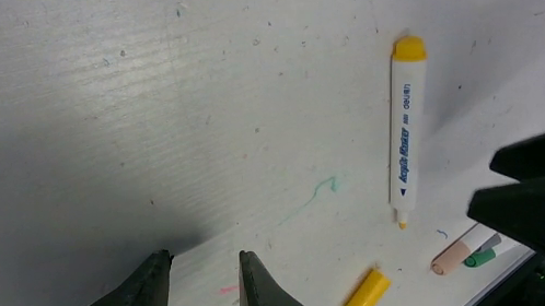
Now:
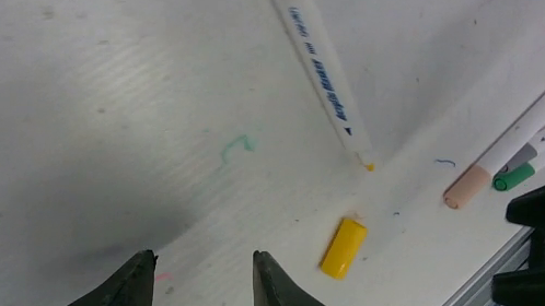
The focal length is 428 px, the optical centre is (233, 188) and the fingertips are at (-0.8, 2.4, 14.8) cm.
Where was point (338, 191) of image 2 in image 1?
[373, 241]
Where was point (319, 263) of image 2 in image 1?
[344, 303]
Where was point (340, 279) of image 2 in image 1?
out of view
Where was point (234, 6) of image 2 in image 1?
[367, 70]
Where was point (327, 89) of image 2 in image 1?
[403, 154]
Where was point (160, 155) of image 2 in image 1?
[278, 179]
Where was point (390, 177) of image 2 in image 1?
[407, 237]
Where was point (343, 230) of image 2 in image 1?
[370, 277]
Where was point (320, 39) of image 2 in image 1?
[415, 114]
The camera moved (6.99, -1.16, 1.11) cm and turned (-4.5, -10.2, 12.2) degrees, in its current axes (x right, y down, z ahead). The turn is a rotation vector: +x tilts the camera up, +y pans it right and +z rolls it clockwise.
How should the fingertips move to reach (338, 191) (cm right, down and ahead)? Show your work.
In image 1: (373, 241)
Lens distortion: small
Without the rotation = (373, 241) rotated by (4.5, 10.2, -12.2) degrees = (468, 169)
Parallax in x = 468 - 338 = 130 px
Pixels from centre = 468 - 233 = 235 px
Depth = (focal length * move right - pixels from centre * move ahead) / parallax = (428 * 6.99 - 235 * 1.11) / 130 = (2991.72 - 260.85) / 130 = 2730.87 / 130 = 21.0 cm
Right of the camera = (x - centre x) * depth / focal length = (338 - 233) * 21.0 / 428 = 5.2 cm
Down from the camera = (y - centre y) * depth / focal length = (191 - 188) * 21.0 / 428 = 0.1 cm
From the fingertips = (right, down, depth) - fingertips = (5.2, 0.1, 21.0) - (-0.8, 2.4, 14.8) = (6.0, -2.3, 6.2) cm
Is that point where the fingertips would close? no
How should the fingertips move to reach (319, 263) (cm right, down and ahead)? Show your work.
In image 1: (344, 303)
Lens distortion: small
Without the rotation = (344, 303) rotated by (4.5, 10.2, -12.2) degrees = (447, 239)
Parallax in x = 447 - 319 = 128 px
Pixels from centre = 447 - 233 = 214 px
Depth = (focal length * move right - pixels from centre * move ahead) / parallax = (428 * 6.99 - 214 * 1.11) / 128 = (2991.72 - 237.54) / 128 = 2754.18 / 128 = 21.5 cm
Right of the camera = (x - centre x) * depth / focal length = (319 - 233) * 21.5 / 428 = 4.3 cm
Down from the camera = (y - centre y) * depth / focal length = (263 - 188) * 21.5 / 428 = 3.8 cm
From the fingertips = (right, down, depth) - fingertips = (4.3, 3.8, 21.5) - (-0.8, 2.4, 14.8) = (5.1, 1.4, 6.7) cm
Is that point where the fingertips would close? no
